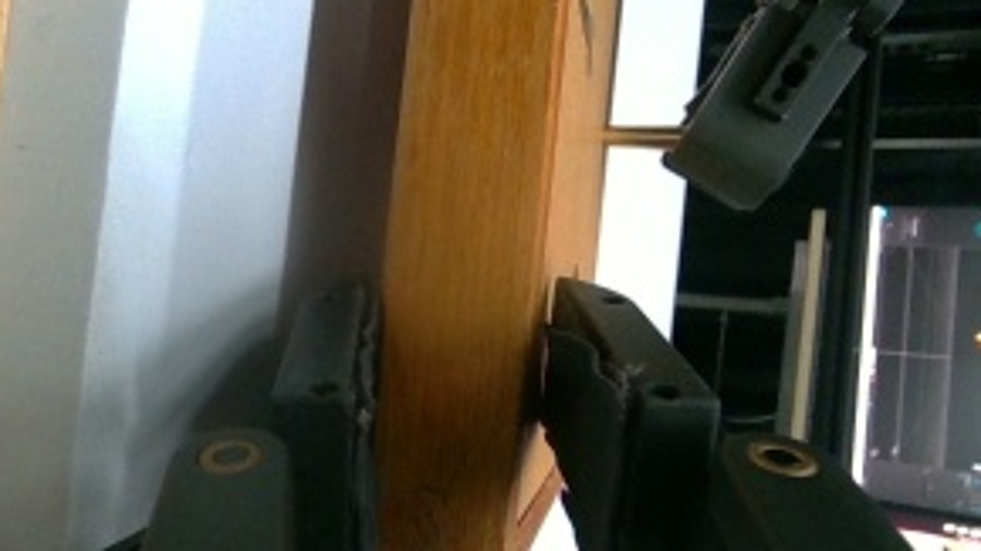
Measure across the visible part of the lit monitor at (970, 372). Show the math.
True span ≈ 74.0 cm
Edges: (962, 514), (980, 207)
Apparent span = sqrt((980 - 962)^2 + (514 - 207)^2) = 308 px
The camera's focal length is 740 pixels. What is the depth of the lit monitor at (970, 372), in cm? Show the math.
Depth = focal length * true span / apparent span = 740 * 74.0 / 308 = 177.8 cm
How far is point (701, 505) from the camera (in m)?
0.074
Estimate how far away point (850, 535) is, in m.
0.060
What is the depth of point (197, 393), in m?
0.107
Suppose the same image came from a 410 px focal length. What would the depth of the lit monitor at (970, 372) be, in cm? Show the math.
Depth = focal length * true span / apparent span = 410 * 74.0 / 308 = 98.5 cm
